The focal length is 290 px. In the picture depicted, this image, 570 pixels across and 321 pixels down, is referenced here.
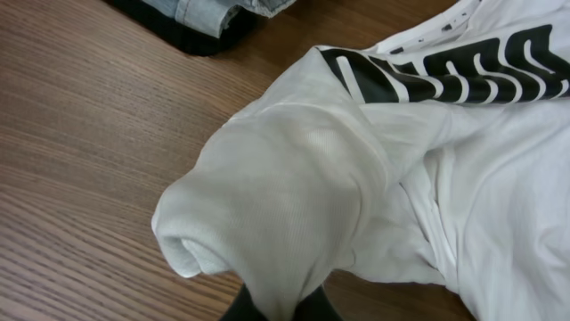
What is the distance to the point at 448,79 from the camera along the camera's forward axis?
8.49 inches

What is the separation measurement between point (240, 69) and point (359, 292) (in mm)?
223

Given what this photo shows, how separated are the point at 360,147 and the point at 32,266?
0.260m

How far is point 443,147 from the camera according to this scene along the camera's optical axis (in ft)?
0.759

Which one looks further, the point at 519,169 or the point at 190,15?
the point at 519,169

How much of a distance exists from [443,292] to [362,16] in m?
0.267

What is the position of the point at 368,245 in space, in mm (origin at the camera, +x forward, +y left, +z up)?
(213, -61, -62)

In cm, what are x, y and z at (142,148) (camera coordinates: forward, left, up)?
(23.5, 11.7, 1.1)

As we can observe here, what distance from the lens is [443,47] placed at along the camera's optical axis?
0.256m

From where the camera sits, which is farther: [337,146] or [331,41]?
[331,41]

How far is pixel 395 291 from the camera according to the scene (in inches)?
10.30

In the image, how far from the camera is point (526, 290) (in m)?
0.229

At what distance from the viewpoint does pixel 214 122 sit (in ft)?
0.801

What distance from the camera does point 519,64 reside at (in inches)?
9.64

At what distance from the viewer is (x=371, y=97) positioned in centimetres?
20.2

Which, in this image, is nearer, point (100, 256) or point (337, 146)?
point (337, 146)

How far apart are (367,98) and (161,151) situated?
16.7 centimetres
